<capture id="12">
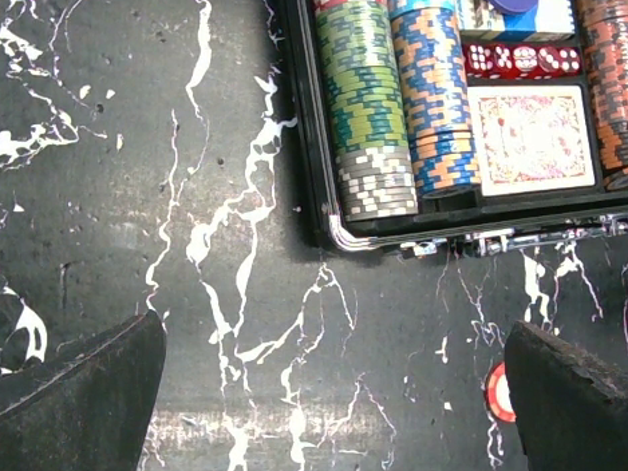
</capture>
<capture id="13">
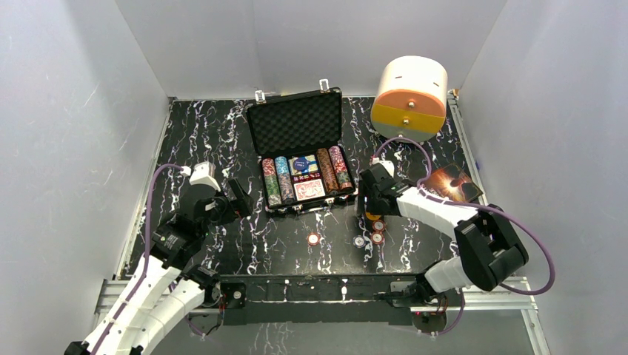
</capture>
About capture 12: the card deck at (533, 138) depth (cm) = 35.2
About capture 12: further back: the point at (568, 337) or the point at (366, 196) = point at (568, 337)
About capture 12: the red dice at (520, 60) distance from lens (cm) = 35.3
